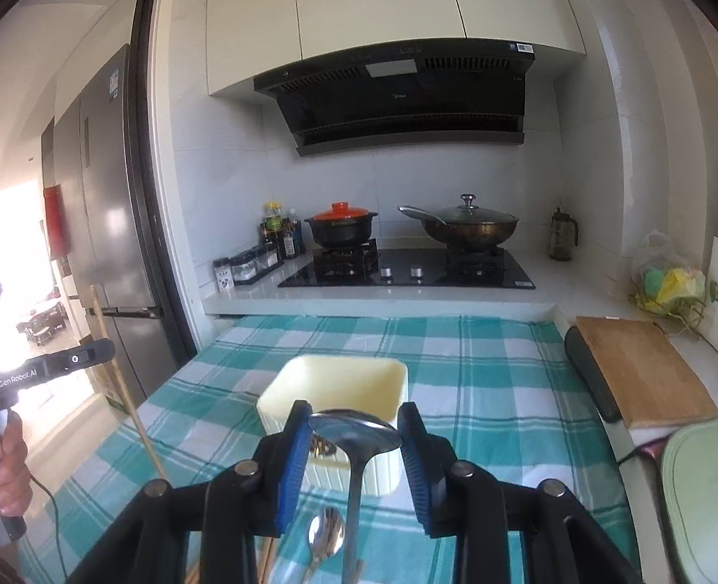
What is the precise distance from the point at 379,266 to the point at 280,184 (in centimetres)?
66.7

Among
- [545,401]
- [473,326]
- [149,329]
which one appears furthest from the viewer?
[149,329]

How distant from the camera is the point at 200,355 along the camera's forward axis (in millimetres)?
705

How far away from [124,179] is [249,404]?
896 millimetres

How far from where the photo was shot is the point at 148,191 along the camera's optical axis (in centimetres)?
75.4

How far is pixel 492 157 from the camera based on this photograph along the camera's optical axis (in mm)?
1069

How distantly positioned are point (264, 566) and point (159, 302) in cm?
95.2

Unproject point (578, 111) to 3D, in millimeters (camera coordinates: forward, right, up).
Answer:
(723, 740, 643)

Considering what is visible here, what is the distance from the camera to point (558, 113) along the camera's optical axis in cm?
90.4

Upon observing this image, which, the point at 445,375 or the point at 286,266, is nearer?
the point at 445,375

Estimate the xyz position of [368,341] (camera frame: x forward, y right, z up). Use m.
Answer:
(0.686, 0.020, -0.109)

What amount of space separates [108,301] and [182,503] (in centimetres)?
145.7

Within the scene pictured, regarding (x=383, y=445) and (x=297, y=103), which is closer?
(x=383, y=445)

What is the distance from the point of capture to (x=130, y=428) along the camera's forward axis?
440mm

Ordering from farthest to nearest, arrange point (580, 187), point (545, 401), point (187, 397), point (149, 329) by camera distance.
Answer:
1. point (149, 329)
2. point (580, 187)
3. point (187, 397)
4. point (545, 401)

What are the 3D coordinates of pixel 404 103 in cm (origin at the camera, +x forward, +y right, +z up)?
(95.1, 16.3, 67.4)

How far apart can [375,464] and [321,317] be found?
55.8 centimetres

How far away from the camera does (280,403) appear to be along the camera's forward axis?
0.363 metres

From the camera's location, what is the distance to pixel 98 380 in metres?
1.547

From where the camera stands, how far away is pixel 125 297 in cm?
98.7

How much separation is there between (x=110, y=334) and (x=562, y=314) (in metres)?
1.750

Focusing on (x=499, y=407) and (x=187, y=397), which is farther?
(x=187, y=397)

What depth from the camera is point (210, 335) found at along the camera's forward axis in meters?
0.965
